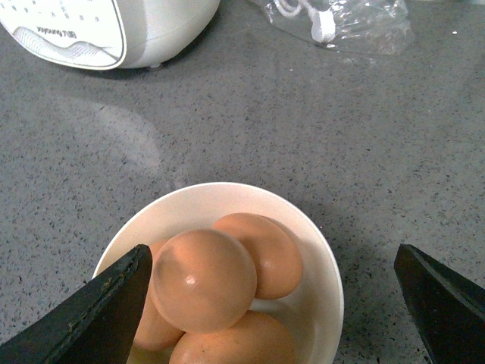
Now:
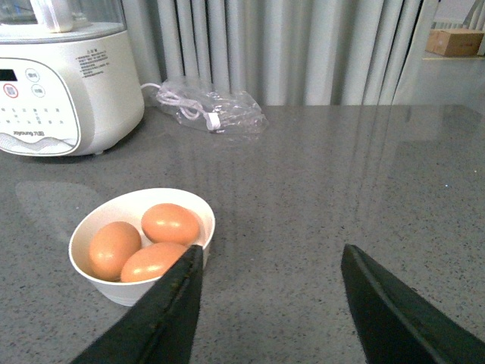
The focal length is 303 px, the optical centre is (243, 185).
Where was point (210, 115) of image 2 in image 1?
[321, 16]
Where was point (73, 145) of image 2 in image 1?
[117, 58]
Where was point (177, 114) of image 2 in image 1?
[268, 6]
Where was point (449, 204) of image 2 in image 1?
out of view
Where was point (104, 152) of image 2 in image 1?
[161, 64]
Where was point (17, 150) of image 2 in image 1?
[46, 55]
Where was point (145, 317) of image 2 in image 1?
on the gripper
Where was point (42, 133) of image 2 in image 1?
[74, 35]
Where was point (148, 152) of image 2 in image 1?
[222, 73]
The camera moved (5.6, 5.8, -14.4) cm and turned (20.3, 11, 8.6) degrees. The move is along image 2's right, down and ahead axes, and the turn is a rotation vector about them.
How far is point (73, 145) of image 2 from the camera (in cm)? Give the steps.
Match in image 1: (117, 58)
Lens distortion: small
With the camera's turn undone = (117, 58) rotated by (-20.3, -11, -8.6) degrees = (43, 190)
Disparity in y = 190 - 145 = 45 px
Pixels from centre = 190 - 185 = 5 px
Depth = (focal length × move down - pixels from centre × move ahead) / disparity = (303 × 5.8 - 5 × (-14.4)) / 45 = (1757.4 - (-72)) / 45 = 1829.4 / 45 = 40.7 cm
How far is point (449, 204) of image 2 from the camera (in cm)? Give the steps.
Match in image 1: out of view, so can't triangulate
Depth ≈ 35.1 cm
